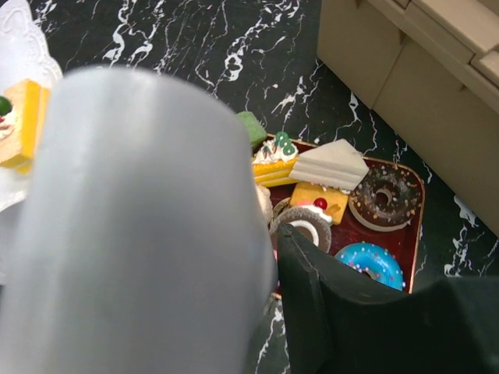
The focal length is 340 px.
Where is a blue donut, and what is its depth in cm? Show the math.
Position in the image: (367, 257)
Edge pixels: (346, 247), (402, 276)
Size in pixels = sqrt((402 - 346)**2 + (276 - 247)**2) = 63 px
Real size ~ 5.8 cm
Distance = focal length * real size / size in pixels = 340 * 5.8 / 63 = 31.3 cm
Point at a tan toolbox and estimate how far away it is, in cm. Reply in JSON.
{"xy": [477, 132], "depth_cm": 27.4}
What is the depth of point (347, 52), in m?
0.363
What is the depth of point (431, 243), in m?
0.350
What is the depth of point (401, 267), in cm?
33.6
